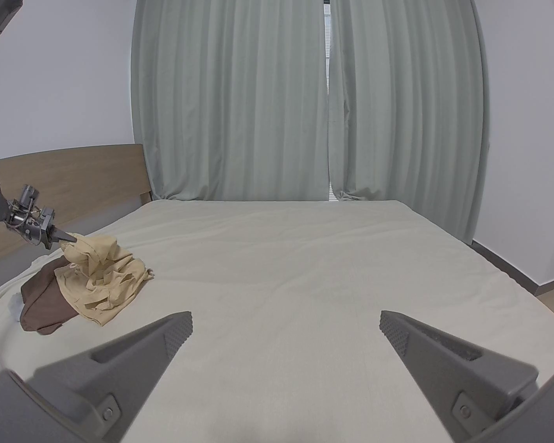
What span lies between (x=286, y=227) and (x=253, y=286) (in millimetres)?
461

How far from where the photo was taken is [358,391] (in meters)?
0.263

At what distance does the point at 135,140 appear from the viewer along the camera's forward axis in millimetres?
1371

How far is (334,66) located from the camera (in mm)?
1098

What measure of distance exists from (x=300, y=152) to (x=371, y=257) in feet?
3.034

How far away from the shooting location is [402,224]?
0.949 m

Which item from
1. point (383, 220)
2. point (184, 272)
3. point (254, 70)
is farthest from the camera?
point (254, 70)

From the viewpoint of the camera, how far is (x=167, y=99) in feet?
4.169

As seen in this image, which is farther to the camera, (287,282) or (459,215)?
(459,215)

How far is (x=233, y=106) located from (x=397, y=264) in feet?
4.374

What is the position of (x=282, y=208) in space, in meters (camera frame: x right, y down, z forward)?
(0.032, -0.085, 1.279)

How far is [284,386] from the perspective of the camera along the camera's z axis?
0.289 meters

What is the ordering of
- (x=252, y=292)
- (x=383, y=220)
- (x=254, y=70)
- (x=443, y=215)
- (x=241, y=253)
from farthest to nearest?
1. (x=443, y=215)
2. (x=254, y=70)
3. (x=383, y=220)
4. (x=241, y=253)
5. (x=252, y=292)

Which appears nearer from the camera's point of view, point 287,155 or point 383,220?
point 383,220

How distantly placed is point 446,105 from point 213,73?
1.689 meters

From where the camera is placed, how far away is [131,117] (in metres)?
1.313

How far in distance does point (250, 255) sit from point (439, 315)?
0.608m

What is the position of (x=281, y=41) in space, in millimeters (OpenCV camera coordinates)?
(18, -1216, 1077)

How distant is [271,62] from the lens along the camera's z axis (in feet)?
3.741

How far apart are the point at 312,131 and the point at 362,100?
397 millimetres

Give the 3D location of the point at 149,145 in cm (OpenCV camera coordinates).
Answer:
(-101.7, -59.0, 140.0)

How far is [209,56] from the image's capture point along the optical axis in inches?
44.05
